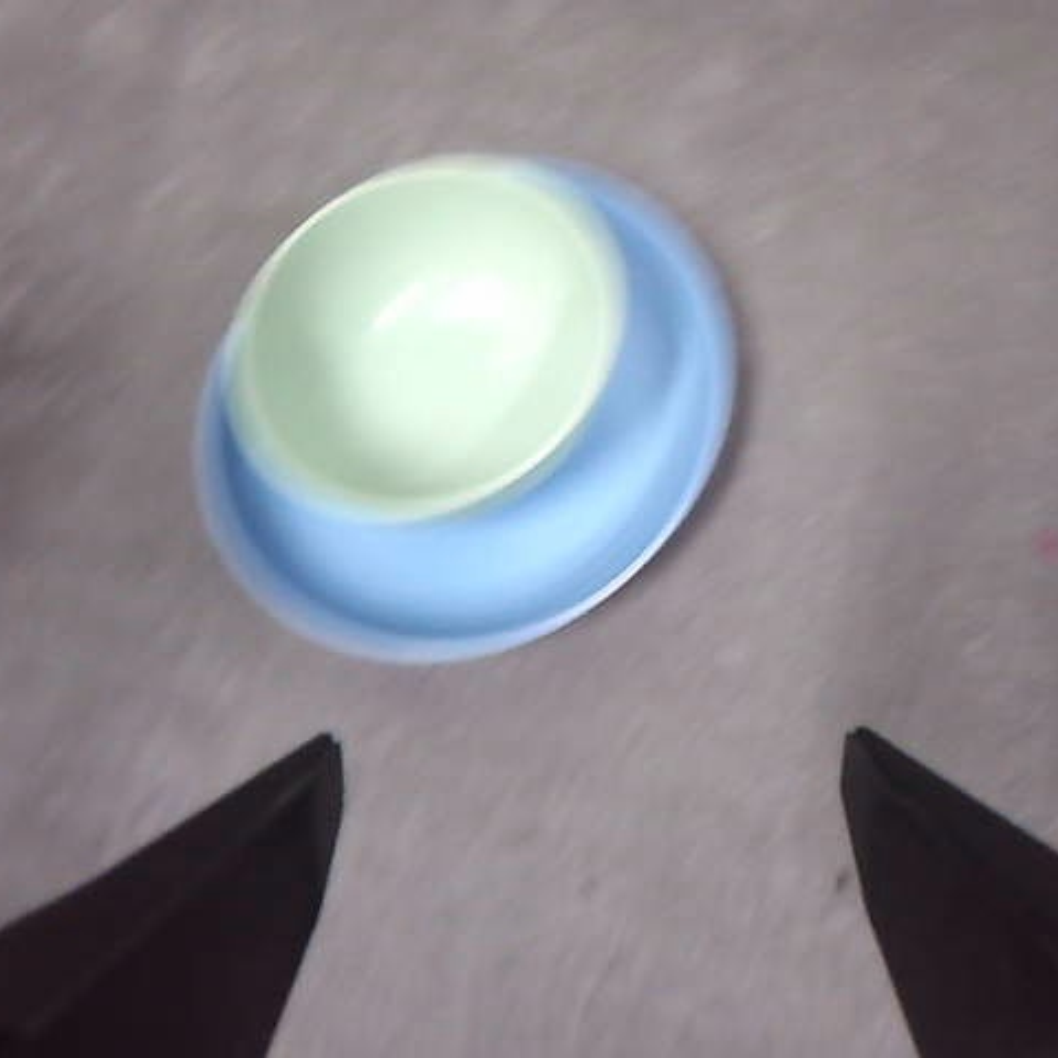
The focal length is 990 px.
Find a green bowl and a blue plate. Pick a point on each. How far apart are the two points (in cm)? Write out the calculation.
Green bowl: at (428, 336), depth ≈ 40.0 cm
Blue plate: at (477, 583), depth ≈ 36.6 cm
Difference across the image ≈ 10.0 cm
Depth difference = 40.0 - 36.6 = 3.4 cm
Distance = sqrt(difference across the image^2 + depth difference^2) = sqrt(10.0^2 + 3.4^2) = 10.6 cm
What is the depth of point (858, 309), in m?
0.385
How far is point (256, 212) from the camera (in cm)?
44.6
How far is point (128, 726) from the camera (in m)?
0.372
